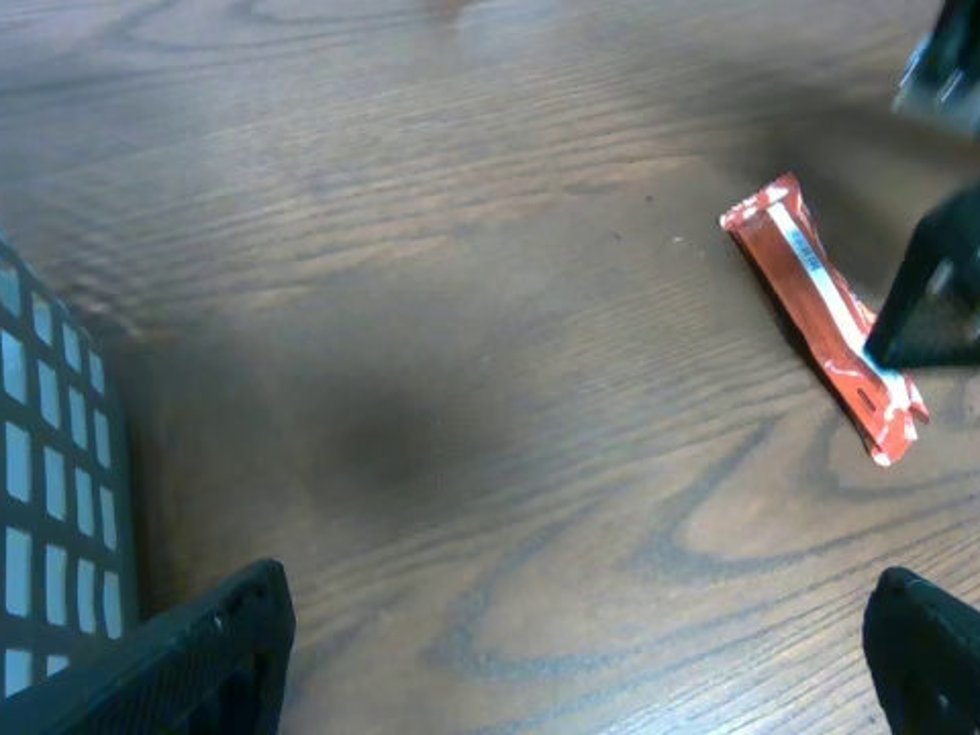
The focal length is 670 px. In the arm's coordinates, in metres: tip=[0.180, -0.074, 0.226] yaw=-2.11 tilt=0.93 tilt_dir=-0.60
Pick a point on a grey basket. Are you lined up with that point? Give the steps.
Grey basket: at (31, 578)
Spot straight below the gripper: (535, 671)
Error right in the picture ≈ -0.159 m
Error up in the picture ≈ 0.019 m
Picture right, in the arm's axes = (cos(yaw), sin(yaw)) = (cos(-2.11), sin(-2.11)) = (-0.513, -0.858)
Picture up, in the arm's axes = (-sin(yaw), cos(yaw)) = (0.858, -0.513)
Move = error right × picture right + error up × picture up = -0.159 × (-0.513, -0.858) + 0.019 × (0.858, -0.513) = (0.098, 0.127) m
New position = tip + move = (0.180, -0.074) + (0.098, 0.127) = (0.278, 0.053) m
Length of the move = √(0.098² + 0.127²) = 0.160 m
Lined up (within 0.02 m)? 0.160 ≥ 0.02, so no
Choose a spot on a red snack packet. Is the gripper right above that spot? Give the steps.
Red snack packet: at (766, 223)
Spot straight below the gripper: (535, 671)
Error right in the picture ≈ 0.127 m
Error up in the picture ≈ 0.244 m
Picture right, in the arm's axes = (cos(yaw), sin(yaw)) = (cos(-2.11), sin(-2.11)) = (-0.513, -0.858)
Picture up, in the arm's axes = (-sin(yaw), cos(yaw)) = (0.858, -0.513)
Move = error right × picture right + error up × picture up = 0.127 × (-0.513, -0.858) + 0.244 × (0.858, -0.513) = (0.144, -0.234) m
New position = tip + move = (0.180, -0.074) + (0.144, -0.234) = (0.324, -0.308) m
Length of the move = √(0.144² + (-0.234)²) = 0.275 m
Lined up (within 0.02 m)? 0.275 ≥ 0.02, so no
